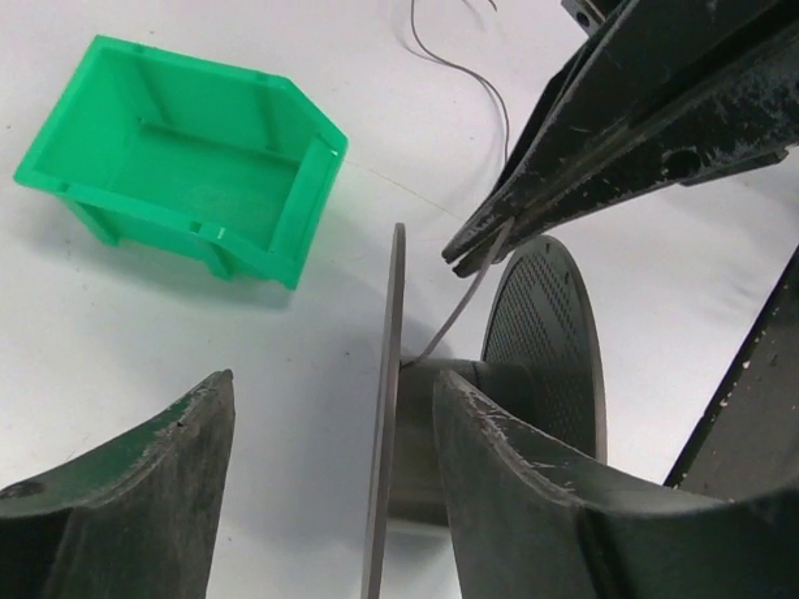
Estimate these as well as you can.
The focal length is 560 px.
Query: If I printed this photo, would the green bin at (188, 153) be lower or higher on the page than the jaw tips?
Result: higher
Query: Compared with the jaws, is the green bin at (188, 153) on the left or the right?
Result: left
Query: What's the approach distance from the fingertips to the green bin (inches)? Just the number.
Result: 11.5
